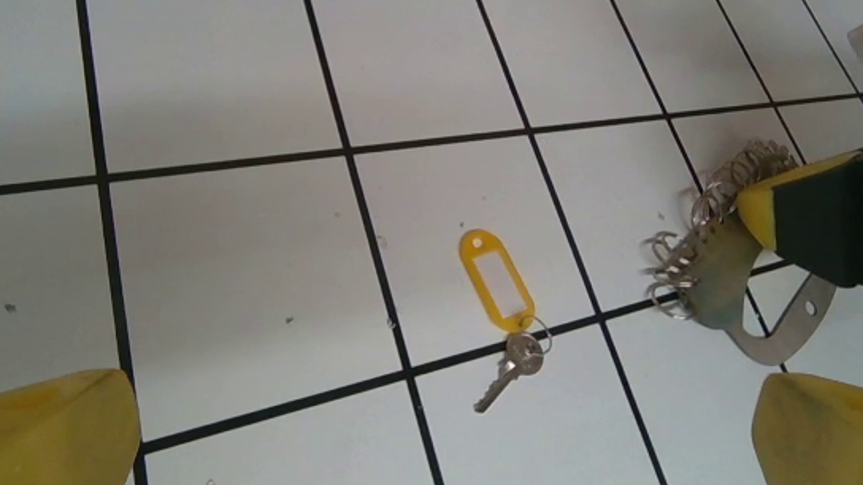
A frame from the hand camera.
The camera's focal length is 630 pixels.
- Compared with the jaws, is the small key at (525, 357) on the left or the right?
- Should be right.
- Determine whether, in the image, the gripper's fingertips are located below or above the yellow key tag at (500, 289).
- In the image, the gripper's fingertips are below the yellow key tag at (500, 289).
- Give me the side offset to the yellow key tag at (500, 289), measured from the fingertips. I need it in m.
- Close to 0.026 m to the right.
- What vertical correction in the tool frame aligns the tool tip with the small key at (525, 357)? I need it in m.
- Shift 0.120 m down.
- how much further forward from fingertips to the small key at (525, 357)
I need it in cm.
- 14.0 cm.
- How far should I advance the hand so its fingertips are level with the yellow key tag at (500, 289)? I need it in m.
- The yellow key tag at (500, 289): 0.161 m.
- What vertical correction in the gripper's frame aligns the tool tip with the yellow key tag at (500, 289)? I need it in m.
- Move the gripper 0.099 m down.
